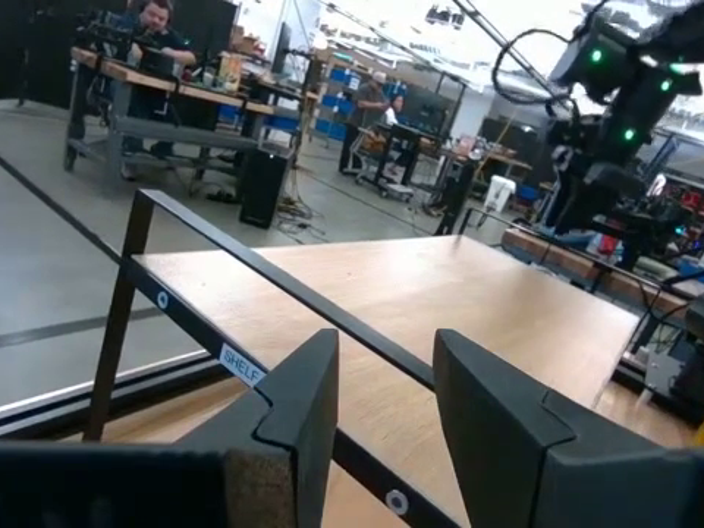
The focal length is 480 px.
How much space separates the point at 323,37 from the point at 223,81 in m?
2.028

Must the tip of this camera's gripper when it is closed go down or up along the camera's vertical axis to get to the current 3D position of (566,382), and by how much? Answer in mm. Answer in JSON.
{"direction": "down", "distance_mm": 42}

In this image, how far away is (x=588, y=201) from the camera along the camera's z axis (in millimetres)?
562

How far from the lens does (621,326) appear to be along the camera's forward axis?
0.390 meters

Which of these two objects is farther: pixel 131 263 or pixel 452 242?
pixel 452 242

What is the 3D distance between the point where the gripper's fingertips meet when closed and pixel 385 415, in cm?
6.7

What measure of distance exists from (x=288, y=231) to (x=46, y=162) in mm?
1876

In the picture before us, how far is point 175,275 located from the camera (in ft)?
0.713

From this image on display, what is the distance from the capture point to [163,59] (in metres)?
3.260

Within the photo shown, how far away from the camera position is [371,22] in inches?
200.73

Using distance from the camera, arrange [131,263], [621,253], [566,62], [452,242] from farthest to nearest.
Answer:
[621,253]
[566,62]
[452,242]
[131,263]

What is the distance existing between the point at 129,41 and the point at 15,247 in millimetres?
1781

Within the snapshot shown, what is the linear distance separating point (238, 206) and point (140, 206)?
389.8 cm

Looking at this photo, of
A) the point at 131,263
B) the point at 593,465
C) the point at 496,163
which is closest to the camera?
the point at 593,465

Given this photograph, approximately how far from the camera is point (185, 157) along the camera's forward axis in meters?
3.966

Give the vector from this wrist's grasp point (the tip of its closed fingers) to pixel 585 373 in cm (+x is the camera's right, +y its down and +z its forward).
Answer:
(12.4, 4.2, 16.1)

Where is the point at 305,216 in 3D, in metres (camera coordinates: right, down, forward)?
(-0.409, -0.419, 4.196)

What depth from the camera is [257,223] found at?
3.808 meters

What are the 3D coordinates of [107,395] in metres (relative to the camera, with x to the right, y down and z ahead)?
(-0.131, 0.070, 0.252)

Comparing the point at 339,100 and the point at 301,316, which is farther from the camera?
the point at 339,100

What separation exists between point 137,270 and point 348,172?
5.323 meters

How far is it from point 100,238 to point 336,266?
2697 millimetres

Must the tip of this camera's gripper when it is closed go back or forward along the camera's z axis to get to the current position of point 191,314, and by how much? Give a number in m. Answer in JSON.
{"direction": "forward", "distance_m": 0.086}

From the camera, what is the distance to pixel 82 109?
137.81 inches

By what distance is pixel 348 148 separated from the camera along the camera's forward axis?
17.249 feet

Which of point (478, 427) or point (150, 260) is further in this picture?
point (150, 260)

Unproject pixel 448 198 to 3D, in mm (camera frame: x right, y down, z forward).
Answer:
(1029, -700, 5123)
